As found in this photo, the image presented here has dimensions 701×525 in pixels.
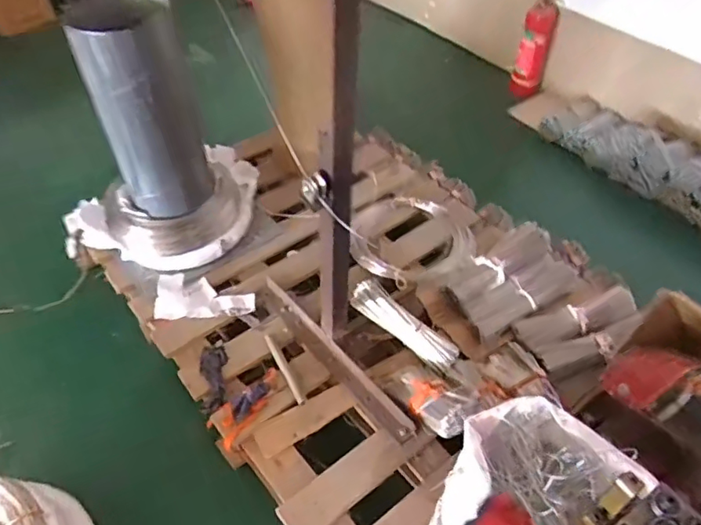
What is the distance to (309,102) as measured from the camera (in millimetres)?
1665

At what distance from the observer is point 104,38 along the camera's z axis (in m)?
1.196

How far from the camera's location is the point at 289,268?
5.148 ft

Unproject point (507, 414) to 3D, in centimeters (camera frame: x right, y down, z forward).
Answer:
(29.5, 28.7, 104.3)

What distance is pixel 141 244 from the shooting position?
157.7cm

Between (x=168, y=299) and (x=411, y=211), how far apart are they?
0.792 m

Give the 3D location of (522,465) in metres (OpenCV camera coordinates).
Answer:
(0.308, 0.363, 0.993)

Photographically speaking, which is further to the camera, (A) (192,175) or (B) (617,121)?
(B) (617,121)

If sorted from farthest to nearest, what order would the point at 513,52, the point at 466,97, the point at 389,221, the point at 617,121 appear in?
the point at 513,52
the point at 466,97
the point at 617,121
the point at 389,221

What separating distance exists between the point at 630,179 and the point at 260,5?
1430 mm

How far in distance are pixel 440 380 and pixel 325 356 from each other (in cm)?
30.9

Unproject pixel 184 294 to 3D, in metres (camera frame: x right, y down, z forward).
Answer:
(-0.447, 0.086, 1.497)

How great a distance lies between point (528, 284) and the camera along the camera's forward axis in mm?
1558

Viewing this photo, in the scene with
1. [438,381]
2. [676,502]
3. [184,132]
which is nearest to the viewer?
[676,502]

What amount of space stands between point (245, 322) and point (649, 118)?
63.66 inches

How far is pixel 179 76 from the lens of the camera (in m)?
1.426

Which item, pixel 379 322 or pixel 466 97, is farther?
pixel 466 97

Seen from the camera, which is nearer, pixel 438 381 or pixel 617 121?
pixel 438 381

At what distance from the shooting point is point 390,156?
1.973 metres

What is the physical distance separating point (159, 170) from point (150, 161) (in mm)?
40

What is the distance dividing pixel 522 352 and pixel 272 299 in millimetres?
679

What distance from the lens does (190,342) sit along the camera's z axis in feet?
4.829

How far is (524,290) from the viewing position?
153.4 centimetres
